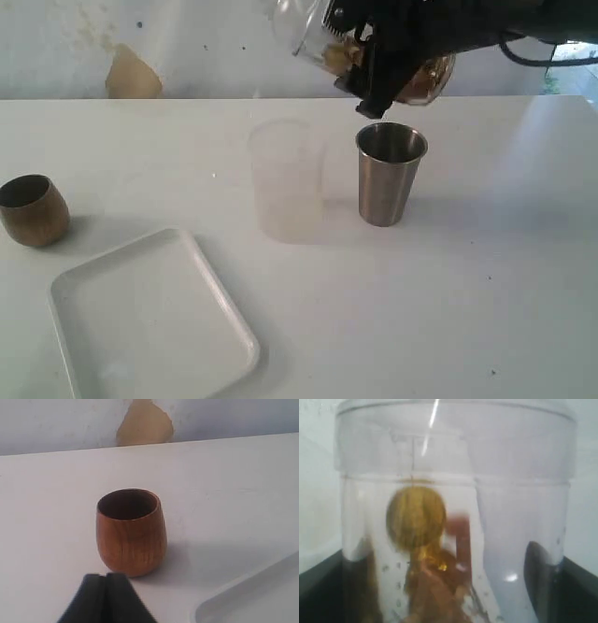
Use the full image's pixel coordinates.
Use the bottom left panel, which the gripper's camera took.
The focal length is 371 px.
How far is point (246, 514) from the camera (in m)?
0.47
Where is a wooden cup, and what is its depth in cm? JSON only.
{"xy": [131, 530], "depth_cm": 35.9}
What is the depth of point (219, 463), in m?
0.61
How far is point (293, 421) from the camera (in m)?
0.68
